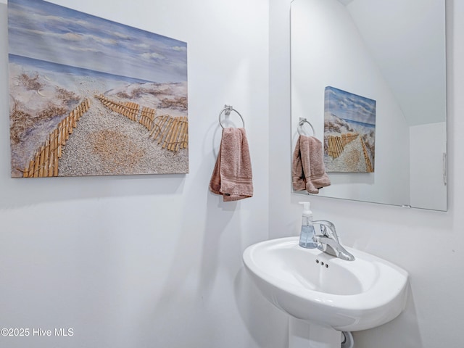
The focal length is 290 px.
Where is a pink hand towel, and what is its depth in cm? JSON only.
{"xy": [233, 167], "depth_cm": 117.3}
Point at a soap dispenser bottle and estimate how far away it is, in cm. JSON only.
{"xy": [307, 228], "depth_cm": 107.8}
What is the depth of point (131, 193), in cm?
105.2
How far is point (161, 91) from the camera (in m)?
1.078
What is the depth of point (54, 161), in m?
0.907
